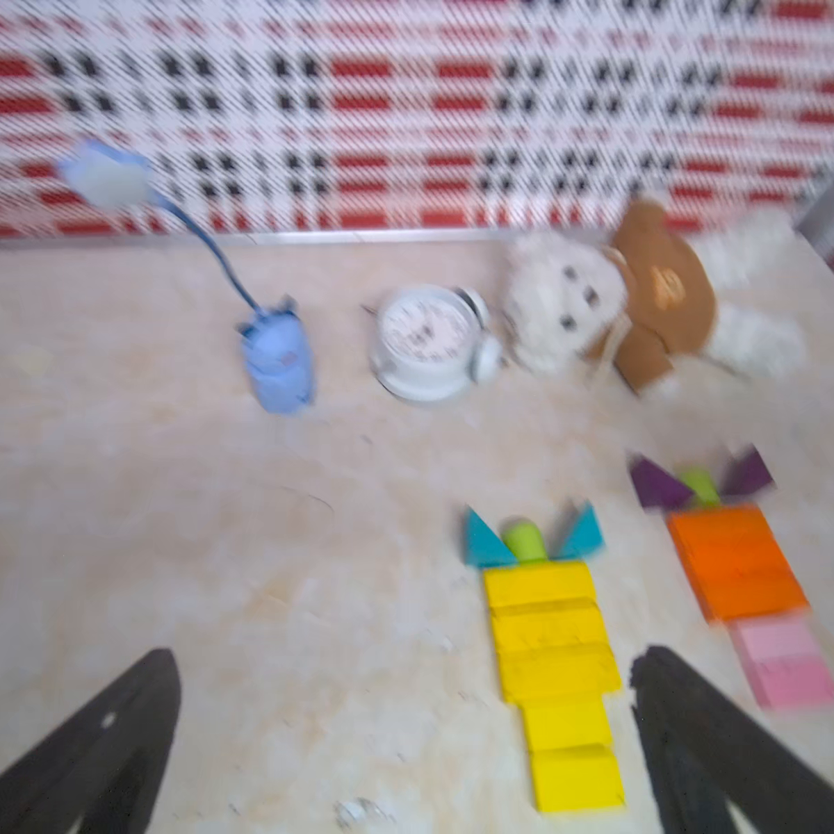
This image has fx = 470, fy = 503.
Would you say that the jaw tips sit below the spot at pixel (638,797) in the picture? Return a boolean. false
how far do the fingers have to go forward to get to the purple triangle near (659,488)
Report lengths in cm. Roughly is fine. 29
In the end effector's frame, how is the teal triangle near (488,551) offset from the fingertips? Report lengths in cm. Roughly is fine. right by 7, down by 18, forward by 23
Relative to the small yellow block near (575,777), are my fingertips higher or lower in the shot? higher
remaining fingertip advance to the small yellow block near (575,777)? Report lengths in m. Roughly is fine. 0.12
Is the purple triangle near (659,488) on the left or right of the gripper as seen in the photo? right
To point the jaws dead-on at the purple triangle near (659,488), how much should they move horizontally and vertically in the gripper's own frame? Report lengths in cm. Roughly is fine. right by 23, down by 16
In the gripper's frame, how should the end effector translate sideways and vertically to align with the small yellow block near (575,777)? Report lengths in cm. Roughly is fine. right by 12, down by 27
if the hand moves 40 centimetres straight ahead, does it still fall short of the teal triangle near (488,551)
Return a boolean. false
